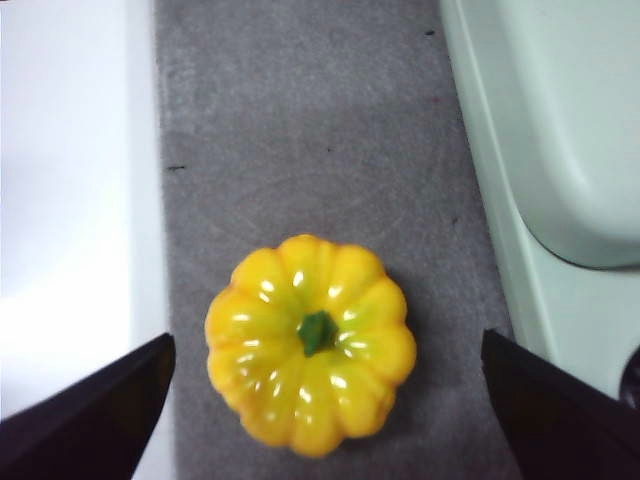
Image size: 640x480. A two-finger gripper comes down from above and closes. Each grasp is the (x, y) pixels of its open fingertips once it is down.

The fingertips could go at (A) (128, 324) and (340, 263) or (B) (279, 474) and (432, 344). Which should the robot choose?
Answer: B

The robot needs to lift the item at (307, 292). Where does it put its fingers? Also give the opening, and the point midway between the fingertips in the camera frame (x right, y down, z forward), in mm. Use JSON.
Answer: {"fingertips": [[204, 378], [415, 301]], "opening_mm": 90, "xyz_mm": [-6, 41, 182]}

